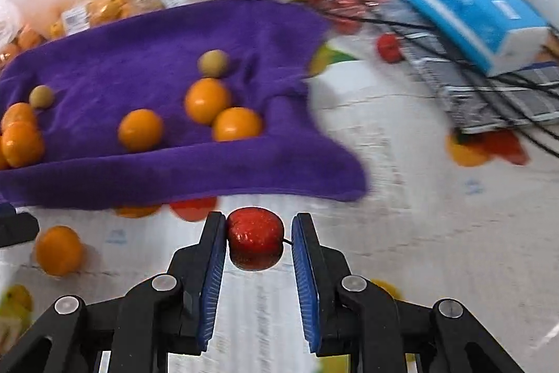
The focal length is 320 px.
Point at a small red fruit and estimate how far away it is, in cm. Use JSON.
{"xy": [255, 236], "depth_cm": 11.0}
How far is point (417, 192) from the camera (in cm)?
19.0
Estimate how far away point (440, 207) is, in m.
0.180
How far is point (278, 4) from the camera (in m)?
0.296
